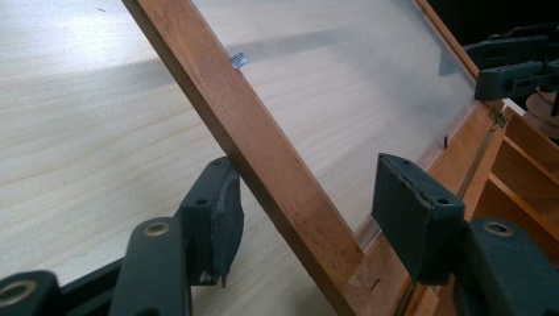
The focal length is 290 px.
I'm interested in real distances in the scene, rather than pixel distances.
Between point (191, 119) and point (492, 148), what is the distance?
18.7cm

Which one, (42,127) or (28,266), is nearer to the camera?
(28,266)

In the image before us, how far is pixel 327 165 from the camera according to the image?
0.192 m

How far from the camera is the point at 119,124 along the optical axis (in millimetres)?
149

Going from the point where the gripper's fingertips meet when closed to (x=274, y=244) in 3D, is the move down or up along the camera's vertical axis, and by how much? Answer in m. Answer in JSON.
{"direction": "down", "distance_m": 0.036}

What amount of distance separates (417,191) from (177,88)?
0.154 metres

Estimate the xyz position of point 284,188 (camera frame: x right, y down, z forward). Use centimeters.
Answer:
(0.1, 0.9, 8.6)

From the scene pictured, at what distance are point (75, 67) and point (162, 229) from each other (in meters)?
0.142

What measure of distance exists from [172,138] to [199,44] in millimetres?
78

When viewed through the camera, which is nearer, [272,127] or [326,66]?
[272,127]

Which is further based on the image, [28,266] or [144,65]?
[144,65]

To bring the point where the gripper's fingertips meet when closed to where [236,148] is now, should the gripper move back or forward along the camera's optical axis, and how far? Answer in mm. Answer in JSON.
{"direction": "back", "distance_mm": 30}

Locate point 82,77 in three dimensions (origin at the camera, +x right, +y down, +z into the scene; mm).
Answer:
(-109, -45, 156)

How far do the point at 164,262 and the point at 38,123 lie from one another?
0.400 ft

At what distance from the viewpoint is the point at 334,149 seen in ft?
0.669

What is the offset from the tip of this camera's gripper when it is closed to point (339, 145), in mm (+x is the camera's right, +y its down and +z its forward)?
(34, -17, 95)

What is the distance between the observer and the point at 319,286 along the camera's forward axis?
8.4 cm

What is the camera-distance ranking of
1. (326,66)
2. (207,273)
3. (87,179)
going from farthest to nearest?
(326,66) > (87,179) > (207,273)

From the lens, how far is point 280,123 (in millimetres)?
198

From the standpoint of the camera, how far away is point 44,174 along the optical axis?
12.1 centimetres

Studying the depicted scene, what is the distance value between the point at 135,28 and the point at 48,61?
2.43 inches

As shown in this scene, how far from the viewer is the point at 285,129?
0.196 metres

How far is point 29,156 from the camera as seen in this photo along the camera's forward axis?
4.83 inches

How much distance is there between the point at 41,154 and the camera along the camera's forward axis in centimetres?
12.5

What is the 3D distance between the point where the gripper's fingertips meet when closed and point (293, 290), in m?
0.059

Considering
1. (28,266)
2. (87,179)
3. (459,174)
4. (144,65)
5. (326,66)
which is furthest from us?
(326,66)

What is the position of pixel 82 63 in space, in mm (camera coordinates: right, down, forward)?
(-112, -54, 162)
